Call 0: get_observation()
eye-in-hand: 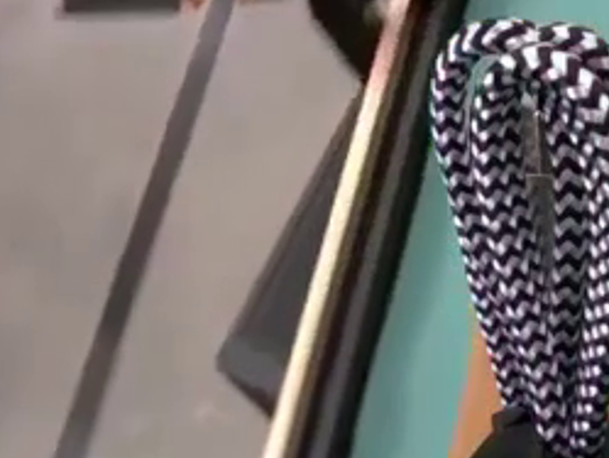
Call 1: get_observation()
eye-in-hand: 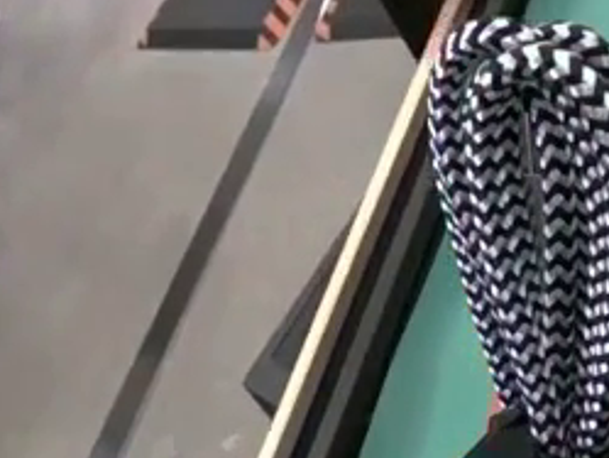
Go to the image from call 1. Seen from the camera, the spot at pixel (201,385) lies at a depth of 1.53 meters.
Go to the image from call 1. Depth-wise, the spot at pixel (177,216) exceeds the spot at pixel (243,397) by 0.36 meters.
